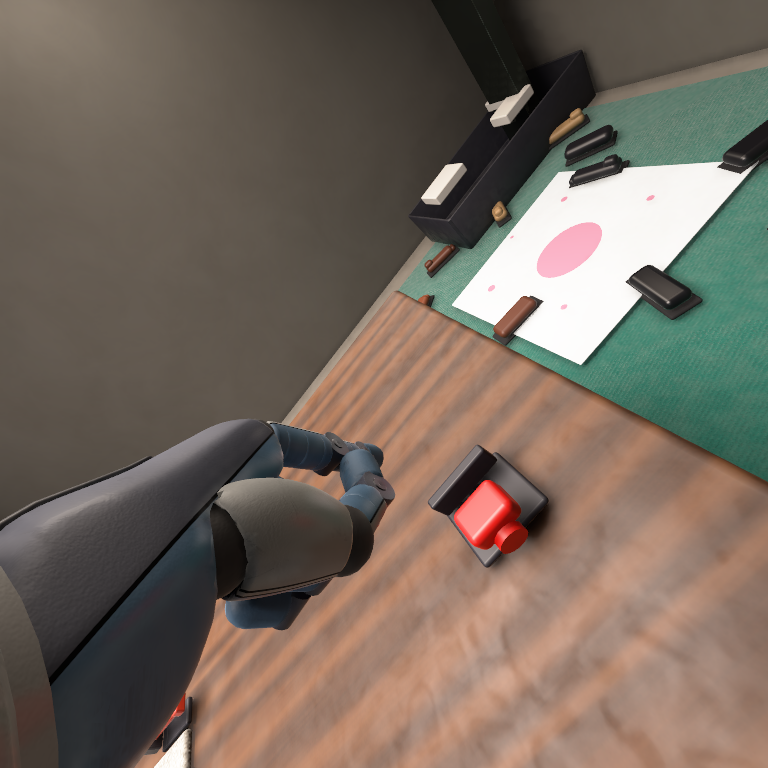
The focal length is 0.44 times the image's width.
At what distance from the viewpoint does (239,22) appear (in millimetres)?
1538

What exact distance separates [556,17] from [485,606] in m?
2.329

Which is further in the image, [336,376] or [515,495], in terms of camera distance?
[336,376]

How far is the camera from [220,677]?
1.717 ft

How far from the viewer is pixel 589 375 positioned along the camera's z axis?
110.1 cm

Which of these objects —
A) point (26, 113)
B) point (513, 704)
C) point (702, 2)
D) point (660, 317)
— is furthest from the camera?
point (26, 113)

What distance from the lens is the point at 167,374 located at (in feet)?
6.686

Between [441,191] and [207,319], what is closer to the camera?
[441,191]

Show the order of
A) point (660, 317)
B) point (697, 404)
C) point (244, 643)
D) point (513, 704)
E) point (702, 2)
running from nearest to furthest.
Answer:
point (513, 704)
point (244, 643)
point (697, 404)
point (660, 317)
point (702, 2)

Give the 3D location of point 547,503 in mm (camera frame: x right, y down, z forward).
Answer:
(145, 106, 318)

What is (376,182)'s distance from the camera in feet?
6.672

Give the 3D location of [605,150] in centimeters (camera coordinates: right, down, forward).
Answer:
(93.7, -98.8, 151.5)

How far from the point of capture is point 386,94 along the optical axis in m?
1.867

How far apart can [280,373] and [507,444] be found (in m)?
2.087

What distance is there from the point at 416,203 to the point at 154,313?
1.606 meters

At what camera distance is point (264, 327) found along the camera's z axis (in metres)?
2.138

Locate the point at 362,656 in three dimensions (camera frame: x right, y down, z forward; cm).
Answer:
(-2.3, 28.9, 38.0)

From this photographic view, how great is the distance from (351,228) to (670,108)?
1.482 m

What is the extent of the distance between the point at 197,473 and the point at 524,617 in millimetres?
319

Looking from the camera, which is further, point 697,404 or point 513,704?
point 697,404

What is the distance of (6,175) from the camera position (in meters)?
1.464

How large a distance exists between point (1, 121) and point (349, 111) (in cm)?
143.5

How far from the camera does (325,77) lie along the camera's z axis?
1.736m
